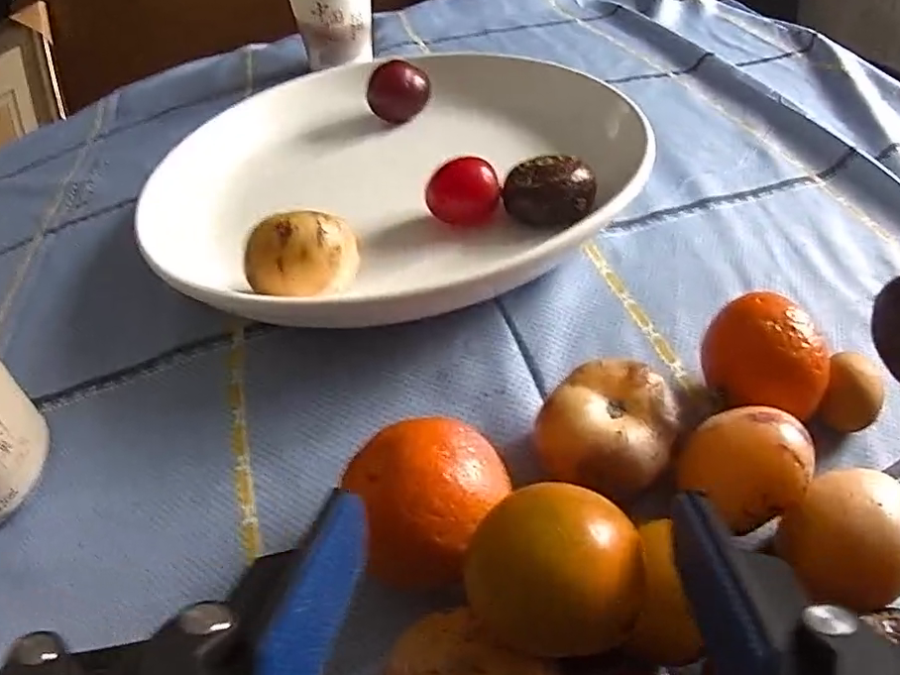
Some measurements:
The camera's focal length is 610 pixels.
which way does the red tomato near <461, 194> need to move to get to the white plate near <301, 145>? left or right? -> left
Against the orange fruit near <427, 476>, is the red tomato near <461, 194> nearer to or farther from the camera? Reply closer or farther. -> farther
Is a gripper opening of 7 cm wide enough to fit around the red tomato near <461, 194>? Return a boolean. -> true
To reach the orange fruit near <427, 476>, which is stationary, would the white plate near <301, 145> move closer to the camera or farther from the camera? -> closer
To reach the white plate near <301, 145>, which vertical direction in the picture must the orange fruit near <427, 476> travel? -> up
Picture-wise, does getting the orange fruit near <427, 476> to the red tomato near <461, 194> require moving it down or up? -> up
